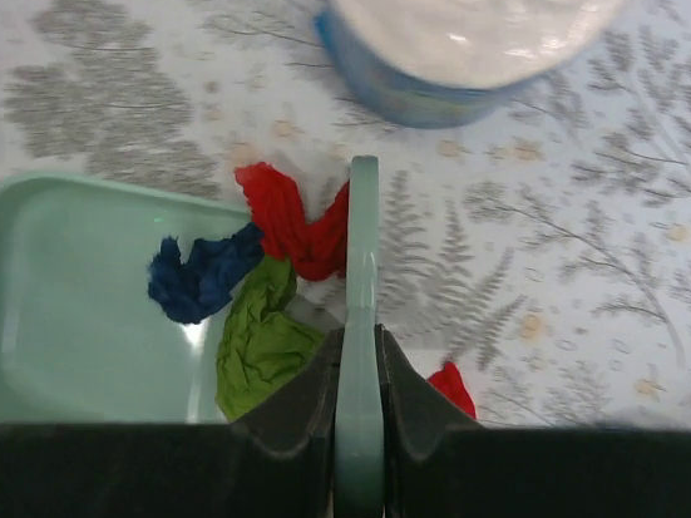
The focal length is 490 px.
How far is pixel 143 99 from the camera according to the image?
10.31 inches

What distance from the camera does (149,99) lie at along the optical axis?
0.859 ft

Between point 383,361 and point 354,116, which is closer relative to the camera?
point 383,361

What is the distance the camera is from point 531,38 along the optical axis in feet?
0.505

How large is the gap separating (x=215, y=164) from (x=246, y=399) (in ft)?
0.411

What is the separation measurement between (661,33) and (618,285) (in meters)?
0.135

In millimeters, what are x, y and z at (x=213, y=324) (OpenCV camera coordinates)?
(-72, 36, 273)

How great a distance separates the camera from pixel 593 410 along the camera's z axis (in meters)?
0.274

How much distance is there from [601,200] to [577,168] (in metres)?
0.022

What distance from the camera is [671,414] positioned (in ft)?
0.899

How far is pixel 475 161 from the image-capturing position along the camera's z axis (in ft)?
0.861

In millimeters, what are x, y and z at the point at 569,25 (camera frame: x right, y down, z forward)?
(70, -73, 153)

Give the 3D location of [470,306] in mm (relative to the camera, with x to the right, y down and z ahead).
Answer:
(70, 26, 270)

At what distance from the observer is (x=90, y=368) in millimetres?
276

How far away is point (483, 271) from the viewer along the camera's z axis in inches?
10.54

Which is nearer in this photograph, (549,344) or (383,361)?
(383,361)

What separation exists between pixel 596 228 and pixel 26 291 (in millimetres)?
313

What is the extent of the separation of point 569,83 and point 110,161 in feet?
0.806

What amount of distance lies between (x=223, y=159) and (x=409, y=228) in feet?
0.344

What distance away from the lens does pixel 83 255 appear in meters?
0.270

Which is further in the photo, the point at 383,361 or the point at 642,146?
the point at 642,146
